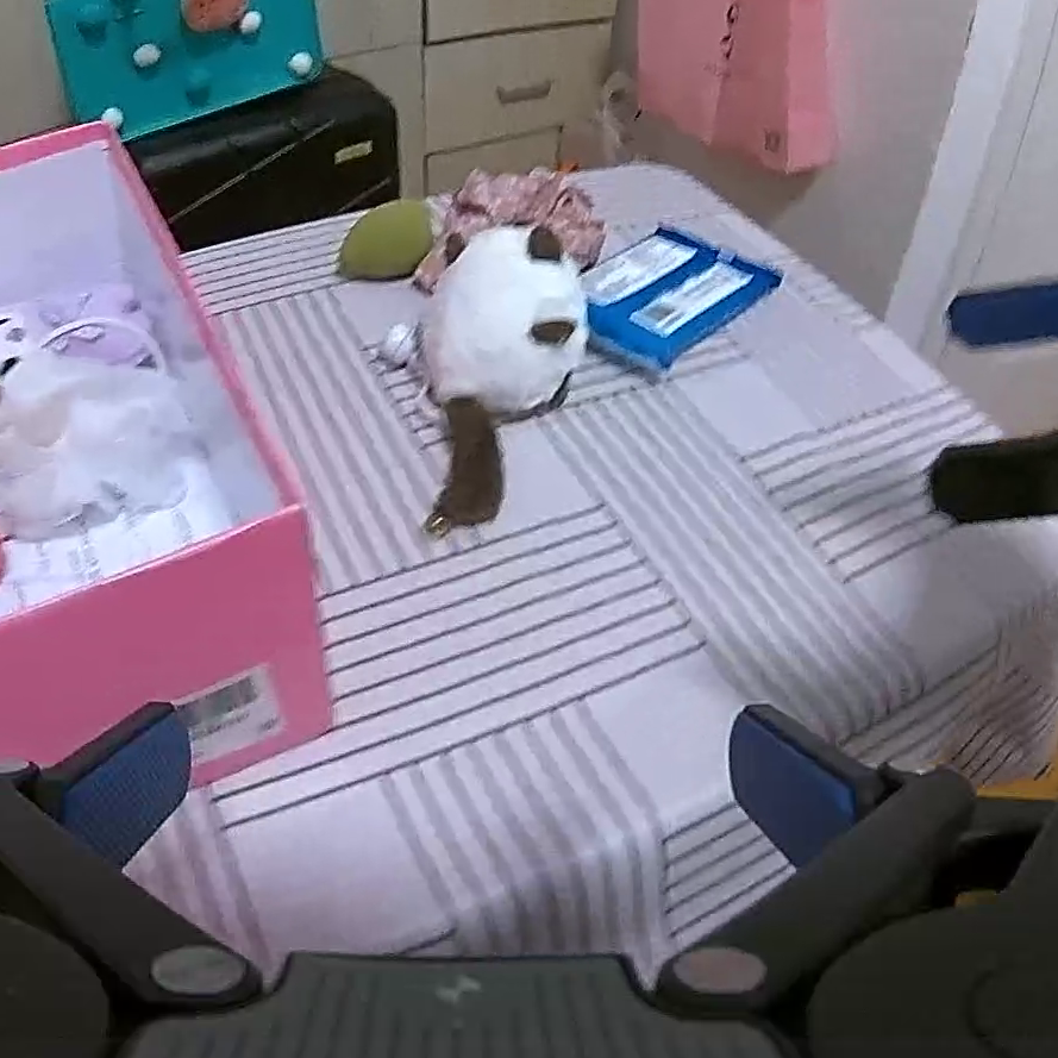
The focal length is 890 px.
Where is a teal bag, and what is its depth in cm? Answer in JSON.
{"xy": [195, 16], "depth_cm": 78.6}
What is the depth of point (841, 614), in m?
0.318
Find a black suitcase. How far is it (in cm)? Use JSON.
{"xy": [314, 150], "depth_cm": 94.3}
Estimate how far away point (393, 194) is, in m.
1.042
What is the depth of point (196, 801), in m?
0.264
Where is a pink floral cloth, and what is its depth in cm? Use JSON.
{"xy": [533, 198], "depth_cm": 46.3}
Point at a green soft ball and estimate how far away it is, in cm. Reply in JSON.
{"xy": [387, 240], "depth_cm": 44.6}
